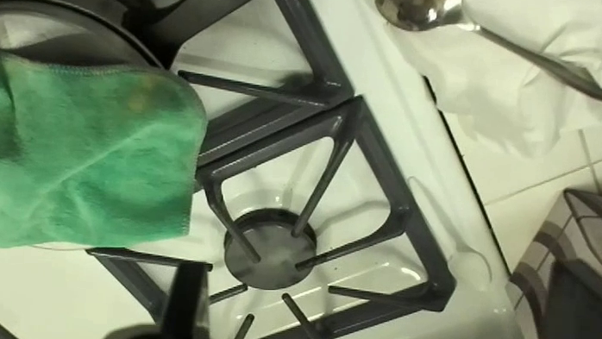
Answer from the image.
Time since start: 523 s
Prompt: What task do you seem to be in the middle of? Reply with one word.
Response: Cleaning

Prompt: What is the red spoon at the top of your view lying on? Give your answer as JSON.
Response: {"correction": "the spoon is silver-coloured metal, not red", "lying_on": "a crumpled white sheet that looks like paper or cloth"}

Prompt: Check whether the soft cloth near x=43, y=148 lies at a greater depth than the spoon near x=423, y=1.
Response: no

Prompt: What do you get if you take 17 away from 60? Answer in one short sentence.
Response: Taking 17 away from 60 leaves 43.

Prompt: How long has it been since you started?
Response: It has been 523 seconds since I started.

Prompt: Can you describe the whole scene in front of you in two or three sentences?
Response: I'm looking down at a white gas stove with dark metal grates and a round burner near the middle. A green cloth is draped over part of a pan on the left. To the right of the stove, a metal spoon rests on something white and crumpled on a tiled counter, with a checked fabric below it.

Prompt: If I drew a straight line from the spoon near x=423, y=1 to point x=440, y=322, how long would it be? Give it in cm. Number only.
Response: 33

Prompt: Find the real distance, not the image one, between point x=566, y=91 and the soft cloth near x=43, y=148. Give it in cm. Number only.
Response: 34

